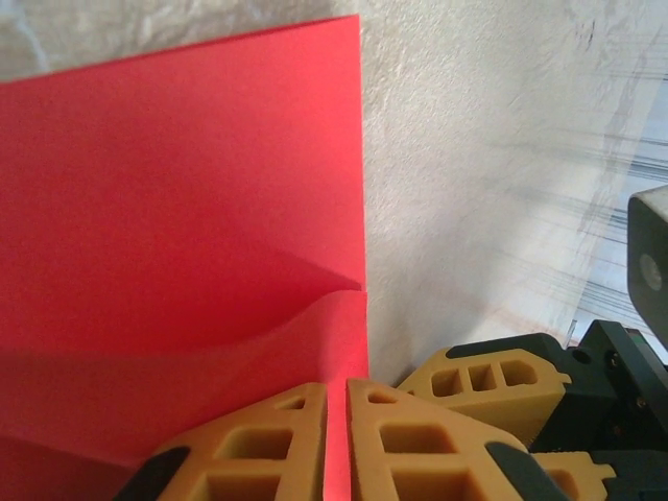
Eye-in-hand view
Which one is less deep in the scene, point (513, 199) or point (395, 372)?
Answer: Point (395, 372)
Based on this photo, what's the distance between point (565, 409) and point (372, 421)?
Answer: 93 millimetres
What's the depth of point (565, 409) in this frame?
Answer: 130 millimetres
I want the depth gap: how far behind point (372, 421) is point (548, 456)?
Answer: 38 millimetres
Work out which of point (550, 118) and point (531, 108) is closer to the camera.
Answer: Point (531, 108)
